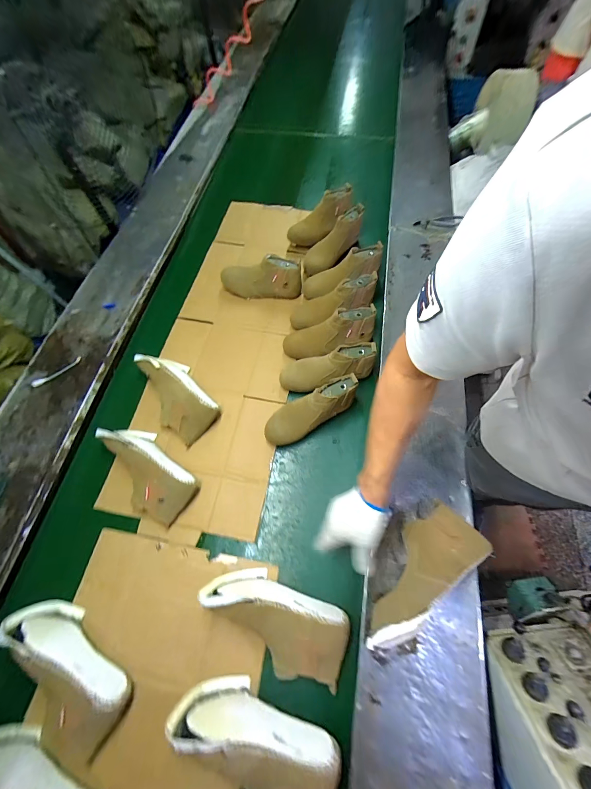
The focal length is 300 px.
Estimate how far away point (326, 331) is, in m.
0.829
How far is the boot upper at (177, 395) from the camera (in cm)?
80.6
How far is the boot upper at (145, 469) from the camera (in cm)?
72.9
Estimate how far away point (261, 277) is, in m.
0.928
